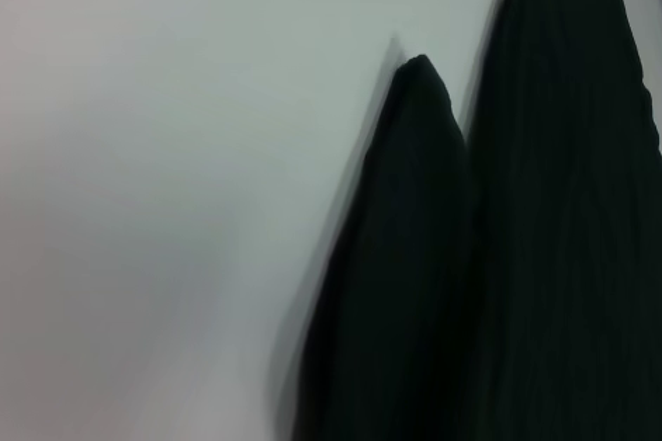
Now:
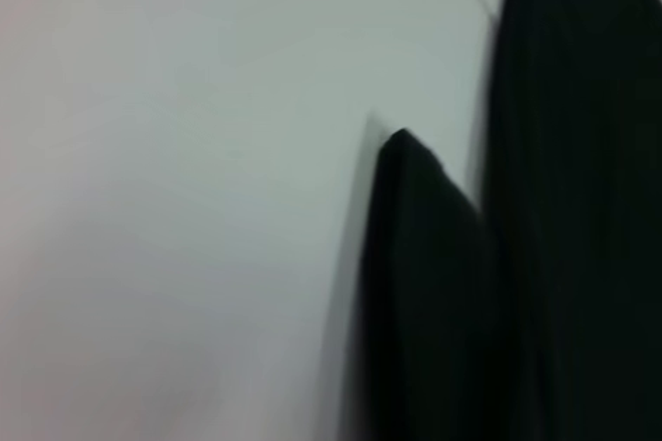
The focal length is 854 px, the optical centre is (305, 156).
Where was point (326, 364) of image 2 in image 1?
[327, 247]
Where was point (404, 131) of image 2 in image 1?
[421, 57]
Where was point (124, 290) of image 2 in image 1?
[178, 114]
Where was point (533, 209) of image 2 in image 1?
[508, 173]
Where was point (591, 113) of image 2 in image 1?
[563, 106]
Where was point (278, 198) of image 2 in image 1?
[310, 83]
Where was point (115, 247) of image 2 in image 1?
[176, 73]
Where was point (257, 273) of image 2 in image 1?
[285, 143]
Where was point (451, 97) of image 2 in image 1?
[456, 50]
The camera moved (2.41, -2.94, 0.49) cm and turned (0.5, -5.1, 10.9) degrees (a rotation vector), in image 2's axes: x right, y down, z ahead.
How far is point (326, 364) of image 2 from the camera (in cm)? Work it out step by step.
In image 1: (327, 247)
Lens distortion: small
With the camera's turn undone = (327, 247) rotated by (-0.5, 5.1, -10.9) degrees = (421, 242)
Shift in y = 242 - 364 = -122 px
Pixels from centre = 242 - 156 = 86 px
Depth = (focal length * move down - pixels from centre * move ahead) / shift = (854 * (-2.94) - 86 * 0.49) / (-122) = (-2510.76 - 42.14) / (-122) = -2552.9 / (-122) = 20.9 cm
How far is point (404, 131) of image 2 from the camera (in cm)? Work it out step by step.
In image 1: (421, 57)
Lens distortion: small
With the camera's turn undone = (421, 57) rotated by (-0.5, 5.1, -10.9) degrees = (478, 35)
Shift in y = 35 - 131 = -96 px
Pixels from centre = 35 - 156 = -121 px
Depth = (focal length * move down - pixels from centre * move ahead) / shift = (854 * (-2.94) - (-121) * 0.49) / (-96) = (-2510.76 - (-59.29)) / (-96) = -2451.47 / (-96) = 25.5 cm
